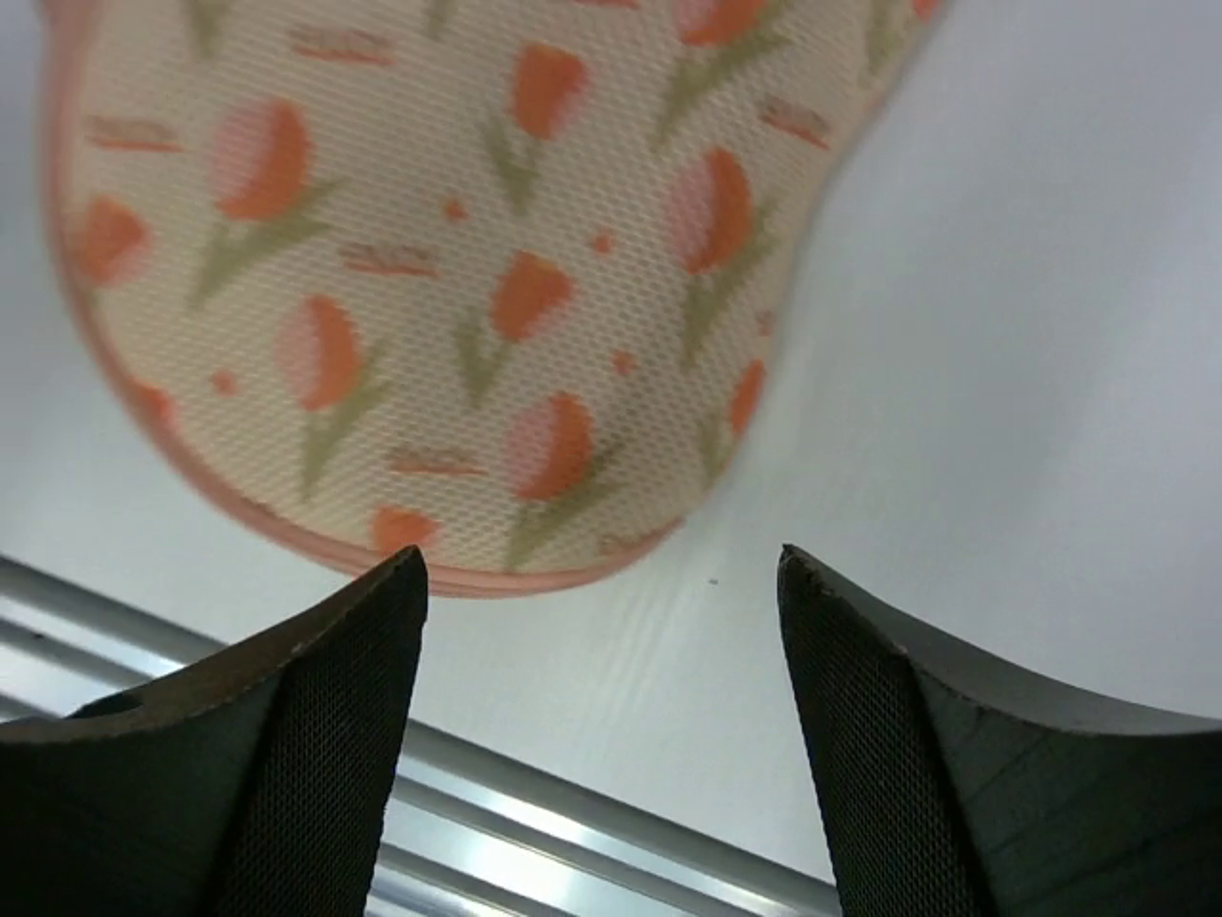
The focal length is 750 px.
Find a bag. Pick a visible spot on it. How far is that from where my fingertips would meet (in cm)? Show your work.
Where the fingertips would meet: at (597, 564), depth ~ 14.9 cm
Bag: at (426, 272), depth ~ 18.4 cm
Ahead = object depth - fingertip depth = 18.4 - 14.9 = 3.5 cm
Right of the fingertips ~ -4.3 cm
Down from the fingertips ~ -6.7 cm
Straight-line distance = sqrt(ahead**2 + right**2 + down**2) = sqrt(3.5**2 + (-4.3)**2 + (-6.7)**2) = 8.7 cm
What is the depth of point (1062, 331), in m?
0.226
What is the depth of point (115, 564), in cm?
25.4
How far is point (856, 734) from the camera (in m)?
0.103
